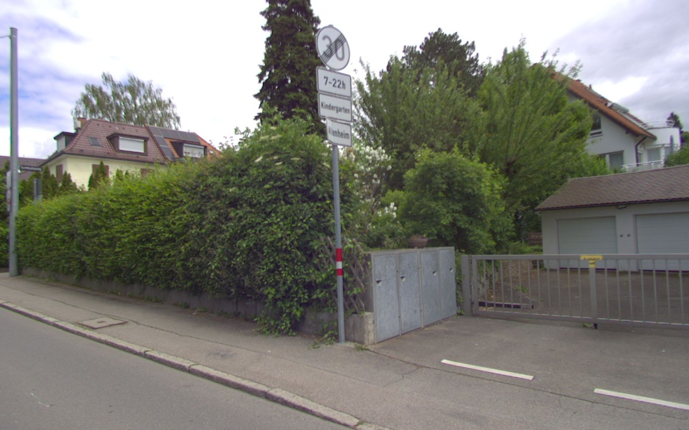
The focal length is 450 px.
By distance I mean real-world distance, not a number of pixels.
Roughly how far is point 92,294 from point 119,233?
2.28 metres

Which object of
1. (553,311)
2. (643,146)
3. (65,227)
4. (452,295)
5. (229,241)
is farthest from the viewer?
(643,146)

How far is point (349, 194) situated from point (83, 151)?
112 ft

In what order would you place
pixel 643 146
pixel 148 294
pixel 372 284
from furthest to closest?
pixel 643 146 > pixel 148 294 > pixel 372 284

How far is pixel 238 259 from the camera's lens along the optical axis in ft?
23.1

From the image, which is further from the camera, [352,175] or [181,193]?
[181,193]

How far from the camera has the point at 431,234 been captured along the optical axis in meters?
9.35

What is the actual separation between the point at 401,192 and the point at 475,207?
1.92 meters

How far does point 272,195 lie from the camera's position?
265 inches

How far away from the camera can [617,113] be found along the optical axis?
30255 mm

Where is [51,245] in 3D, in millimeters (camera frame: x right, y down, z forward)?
(-8805, 901, 12852)

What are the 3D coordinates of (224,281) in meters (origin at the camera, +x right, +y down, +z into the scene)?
(-1.96, 1.07, 7.21)

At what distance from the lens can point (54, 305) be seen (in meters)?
9.54

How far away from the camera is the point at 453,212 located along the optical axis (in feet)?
30.9

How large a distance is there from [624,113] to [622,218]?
18.5 m

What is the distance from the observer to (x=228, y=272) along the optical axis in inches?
281

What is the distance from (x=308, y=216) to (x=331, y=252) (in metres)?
0.69

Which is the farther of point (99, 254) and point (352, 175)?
point (99, 254)

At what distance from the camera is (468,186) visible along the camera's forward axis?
32.3 feet

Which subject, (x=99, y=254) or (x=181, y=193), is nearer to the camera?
(x=181, y=193)

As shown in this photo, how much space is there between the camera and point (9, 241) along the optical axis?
15.5 meters

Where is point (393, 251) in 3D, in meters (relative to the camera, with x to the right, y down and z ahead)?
(0.70, 0.51, 6.46)

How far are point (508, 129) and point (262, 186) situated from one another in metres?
10.2
